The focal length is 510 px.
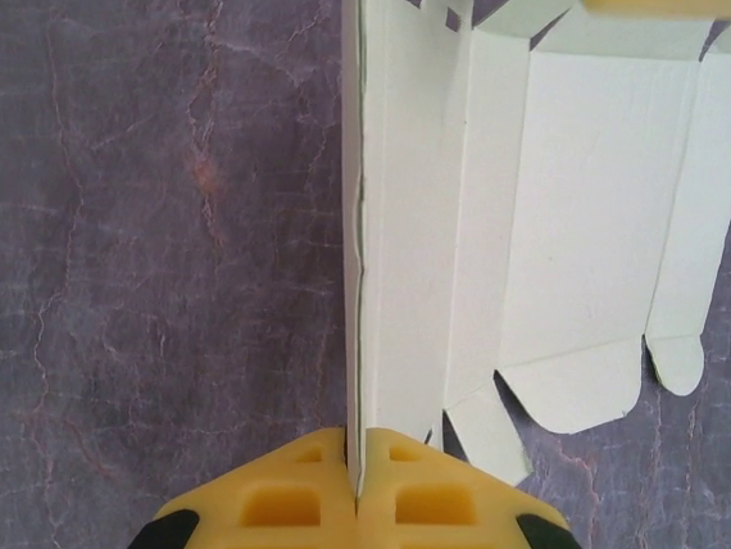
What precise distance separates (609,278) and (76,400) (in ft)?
0.821

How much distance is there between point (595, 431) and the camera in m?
0.265

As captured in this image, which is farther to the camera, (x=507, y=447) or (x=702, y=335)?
(x=702, y=335)

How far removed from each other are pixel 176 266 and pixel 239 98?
80mm

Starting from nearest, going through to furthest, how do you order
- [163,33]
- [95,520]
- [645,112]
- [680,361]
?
[95,520] < [163,33] < [645,112] < [680,361]

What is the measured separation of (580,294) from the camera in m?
0.254

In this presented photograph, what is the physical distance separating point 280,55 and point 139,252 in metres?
0.110

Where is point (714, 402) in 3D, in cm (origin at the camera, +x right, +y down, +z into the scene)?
(19.9, 7.3, 29.2)

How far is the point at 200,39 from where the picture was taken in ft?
0.720

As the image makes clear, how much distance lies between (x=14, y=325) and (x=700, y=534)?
35.1 cm

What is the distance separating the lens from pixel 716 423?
0.954 ft

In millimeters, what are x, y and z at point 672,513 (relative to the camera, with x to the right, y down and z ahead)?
(165, 128, 275)

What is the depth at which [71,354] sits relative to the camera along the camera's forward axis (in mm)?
192

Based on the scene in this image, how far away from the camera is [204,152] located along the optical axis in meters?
0.215

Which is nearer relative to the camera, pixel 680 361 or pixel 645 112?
pixel 645 112

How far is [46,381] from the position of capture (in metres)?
0.188

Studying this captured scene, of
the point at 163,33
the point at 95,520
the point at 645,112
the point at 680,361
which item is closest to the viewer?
the point at 95,520

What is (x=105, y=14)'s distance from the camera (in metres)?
0.208

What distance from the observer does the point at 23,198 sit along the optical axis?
0.192 meters

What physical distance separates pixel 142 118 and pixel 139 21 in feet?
0.143

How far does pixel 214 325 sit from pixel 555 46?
182 mm

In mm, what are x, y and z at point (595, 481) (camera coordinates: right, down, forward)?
(118, 106, 262)
